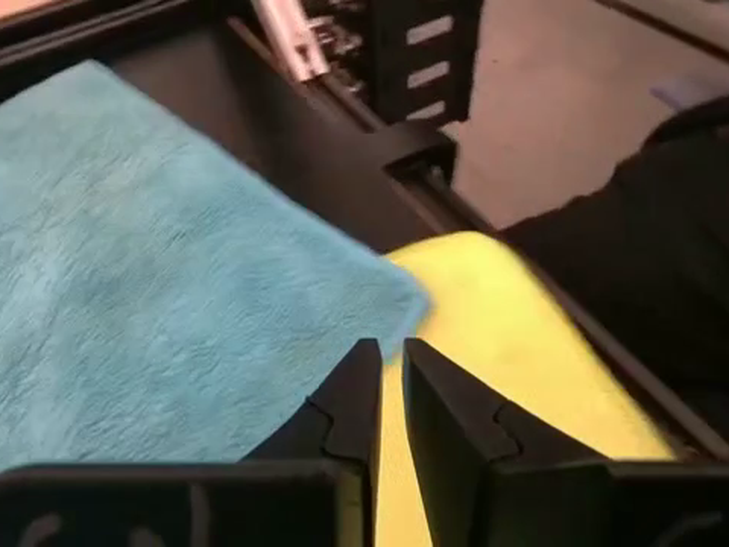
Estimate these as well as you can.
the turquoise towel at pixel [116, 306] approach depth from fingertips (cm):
8.1
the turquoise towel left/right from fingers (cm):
10.2 left
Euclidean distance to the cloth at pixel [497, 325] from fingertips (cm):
7.5
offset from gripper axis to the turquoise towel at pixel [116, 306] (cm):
10.2 left and 2.1 down
